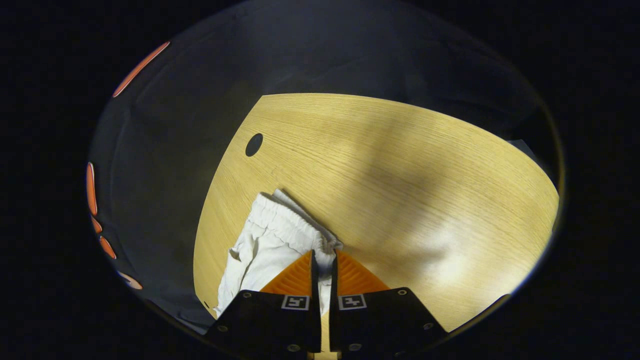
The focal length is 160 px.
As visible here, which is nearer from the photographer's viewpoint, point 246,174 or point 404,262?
point 404,262

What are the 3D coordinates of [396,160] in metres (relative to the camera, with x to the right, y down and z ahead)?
(0.082, -0.028, 0.158)

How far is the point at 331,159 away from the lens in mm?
200

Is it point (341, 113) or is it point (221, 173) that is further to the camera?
point (221, 173)

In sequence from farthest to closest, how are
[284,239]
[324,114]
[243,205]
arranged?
[243,205] → [324,114] → [284,239]

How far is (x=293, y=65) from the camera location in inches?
13.04

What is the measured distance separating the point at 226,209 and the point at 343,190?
269mm

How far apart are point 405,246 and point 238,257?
0.257m

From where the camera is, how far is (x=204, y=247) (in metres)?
0.344

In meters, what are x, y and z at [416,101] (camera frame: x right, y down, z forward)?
(0.340, -0.335, 0.425)

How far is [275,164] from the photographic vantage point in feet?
0.827

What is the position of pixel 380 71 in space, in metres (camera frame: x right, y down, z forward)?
(0.192, -0.412, 0.369)

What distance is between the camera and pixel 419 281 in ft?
0.351

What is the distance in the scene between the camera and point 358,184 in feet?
0.568

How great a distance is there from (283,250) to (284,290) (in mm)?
117

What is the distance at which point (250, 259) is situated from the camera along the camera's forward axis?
21.3 cm

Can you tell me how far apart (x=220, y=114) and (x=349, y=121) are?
1.115ft

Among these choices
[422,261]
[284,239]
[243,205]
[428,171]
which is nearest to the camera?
[422,261]

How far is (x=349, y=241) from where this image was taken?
0.523 ft

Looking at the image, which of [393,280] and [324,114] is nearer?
[393,280]

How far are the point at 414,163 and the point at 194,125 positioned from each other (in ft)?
1.479

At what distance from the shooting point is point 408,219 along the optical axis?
13.6 cm

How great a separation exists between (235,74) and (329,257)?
480 mm
